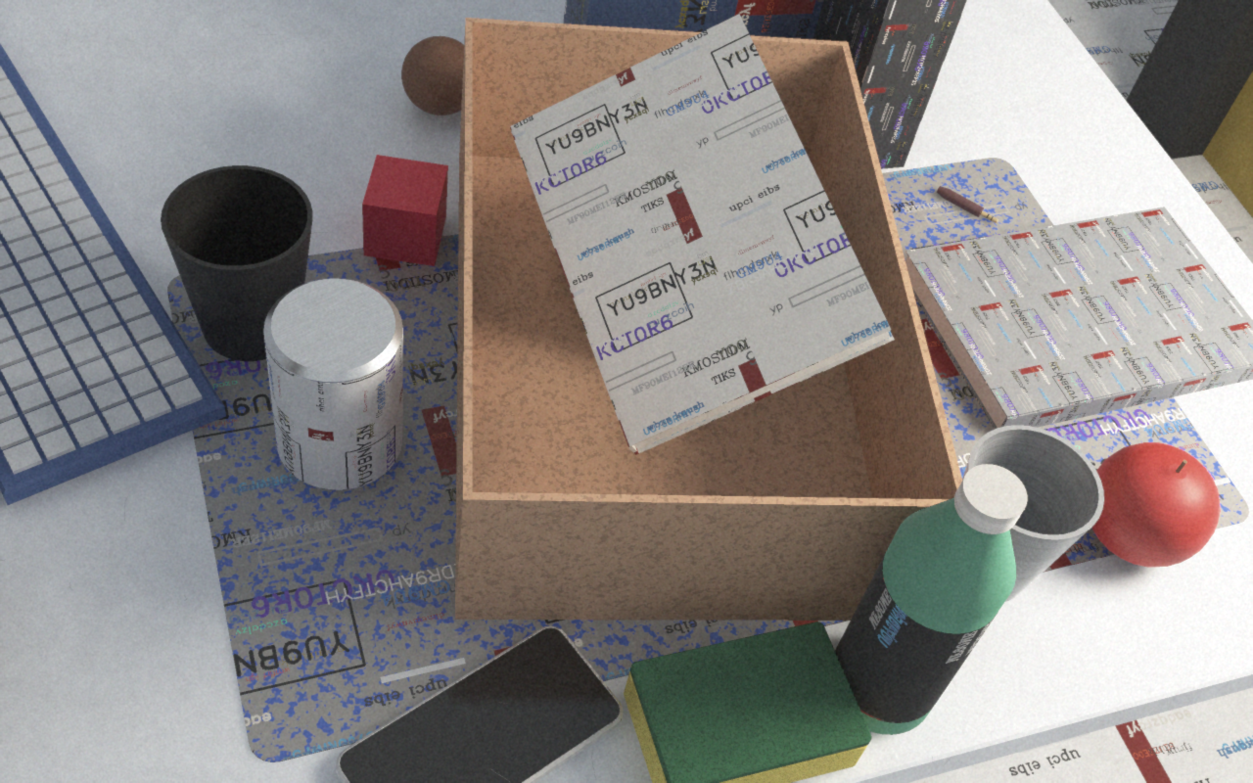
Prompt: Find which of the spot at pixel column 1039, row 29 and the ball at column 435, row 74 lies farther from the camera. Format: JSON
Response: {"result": "spot at pixel column 1039, row 29"}

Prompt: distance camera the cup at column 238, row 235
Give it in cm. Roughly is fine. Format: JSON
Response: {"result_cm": 86}

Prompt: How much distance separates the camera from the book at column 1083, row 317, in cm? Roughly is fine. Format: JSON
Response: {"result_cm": 96}

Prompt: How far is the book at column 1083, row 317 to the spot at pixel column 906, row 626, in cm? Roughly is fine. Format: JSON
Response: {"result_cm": 37}

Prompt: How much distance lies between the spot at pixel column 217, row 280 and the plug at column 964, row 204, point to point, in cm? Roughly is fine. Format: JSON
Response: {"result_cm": 55}

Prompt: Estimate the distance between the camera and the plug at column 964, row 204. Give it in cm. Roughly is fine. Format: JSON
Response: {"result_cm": 103}

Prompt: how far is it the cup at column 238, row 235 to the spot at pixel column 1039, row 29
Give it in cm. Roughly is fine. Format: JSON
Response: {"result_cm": 72}

